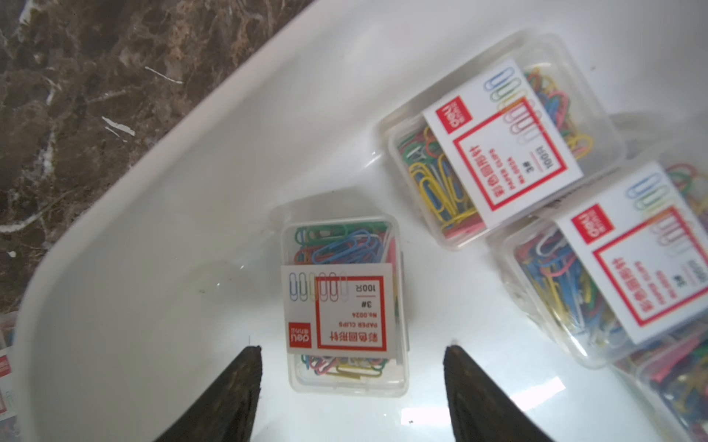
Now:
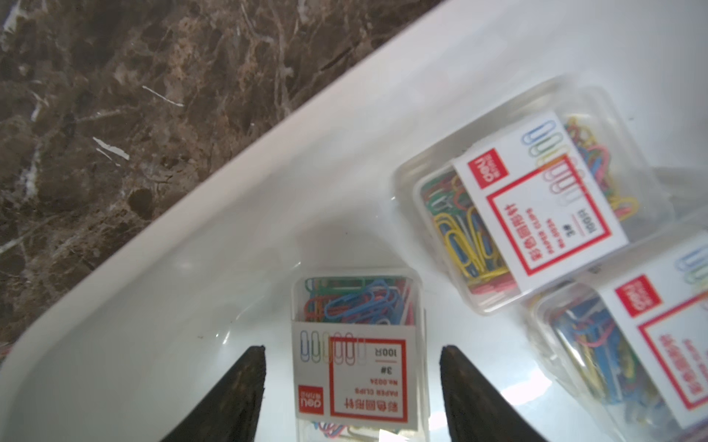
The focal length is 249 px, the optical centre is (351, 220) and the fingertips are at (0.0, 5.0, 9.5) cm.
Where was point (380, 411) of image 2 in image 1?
[362, 342]
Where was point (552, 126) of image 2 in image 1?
[511, 72]
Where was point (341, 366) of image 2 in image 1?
[326, 303]
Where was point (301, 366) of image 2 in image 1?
[290, 305]
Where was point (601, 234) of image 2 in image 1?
[557, 168]
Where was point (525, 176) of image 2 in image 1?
[487, 120]
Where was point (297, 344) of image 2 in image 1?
[286, 286]
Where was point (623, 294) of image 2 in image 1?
[578, 223]
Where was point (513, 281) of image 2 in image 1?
[480, 219]
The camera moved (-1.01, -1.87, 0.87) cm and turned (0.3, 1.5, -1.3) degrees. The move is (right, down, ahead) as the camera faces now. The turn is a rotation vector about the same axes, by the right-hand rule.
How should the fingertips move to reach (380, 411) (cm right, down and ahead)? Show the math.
Same point in image 1: (362, 342)
Lens distortion: small
With the camera's turn undone = (362, 342) rotated by (-0.3, -1.5, 1.3) degrees = (353, 344)
Shift in y = 344 − 411 = -67 px
Pixels from centre = 344 − 220 = 124 px
Depth = (focal length × move down − pixels from centre × move ahead) / shift = (249 × (-1.87) − 124 × 0.87) / (-67) = (-465.63 − 107.88) / (-67) = -573.51 / (-67) = 8.6 cm
Right of the camera ≈ 1.0 cm
Down from the camera ≈ 6.2 cm
From the fingertips = (right, down, depth) − fingertips = (1.0, 6.2, 8.6) − (0.0, 5.0, 9.5) = (1.0, 1.2, -0.9) cm
Between the fingers? yes
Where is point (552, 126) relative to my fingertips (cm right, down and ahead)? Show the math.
Same point in image 1: (511, 72)
Lens distortion: small
With the camera's turn undone = (511, 72) rotated by (-0.3, -1.5, 1.3) degrees = (505, 80)
Shift in x = 505 − 552 = -47 px
Pixels from centre = 505 − 351 = 154 px
Depth = (focal length × move right − pixels from centre × move ahead) / shift = (249 × (-1.01) − 154 × 0.87) / (-47) = (-251.49 − 133.98) / (-47) = -385.47 / (-47) = 8.2 cm
Right of the camera ≈ 6.7 cm
Down from the camera ≈ -2.9 cm
From the fingertips = (right, down, depth) − fingertips = (6.7, -2.9, 8.2) − (0.0, 5.0, 9.5) = (6.7, -7.9, -1.3) cm
Between the fingers? no
